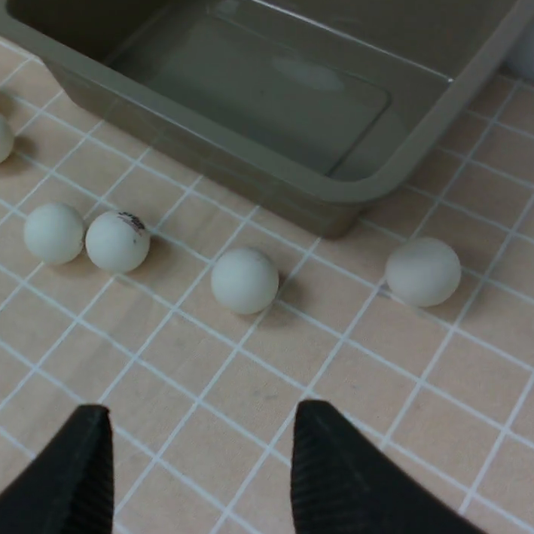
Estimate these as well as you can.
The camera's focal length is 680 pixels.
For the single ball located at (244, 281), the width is 40 mm.
